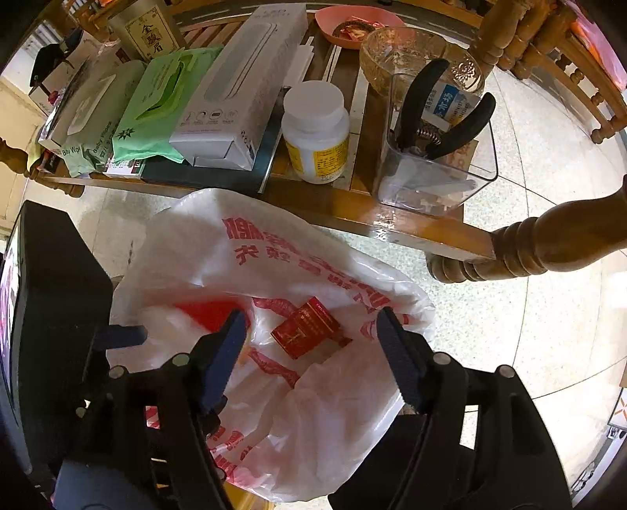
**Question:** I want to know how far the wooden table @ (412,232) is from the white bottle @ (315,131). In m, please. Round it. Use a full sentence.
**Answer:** As the crow flies, the wooden table @ (412,232) to the white bottle @ (315,131) is 0.12 meters.

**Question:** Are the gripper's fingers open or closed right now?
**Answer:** The gripper is open.

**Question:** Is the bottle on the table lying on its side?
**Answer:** No, it's standing upright.

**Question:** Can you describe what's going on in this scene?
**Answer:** Black gripper fingers are positioned over a white plastic bag with red printing, with a red wrapper visible at the bag. Behind it is a wooden table holding a white bottle, a box, soft packs and a clear container with black-handled items. The floor is pale and tiled.

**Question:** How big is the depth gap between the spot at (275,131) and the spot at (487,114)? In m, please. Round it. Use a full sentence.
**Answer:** The difference in camera distance, the spot at (275,131) minus the spot at (487,114), is 0.09 meters.

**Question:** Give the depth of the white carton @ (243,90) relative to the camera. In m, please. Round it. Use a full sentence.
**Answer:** The camera's distance to the white carton @ (243,90) comes out to 0.15 meters.

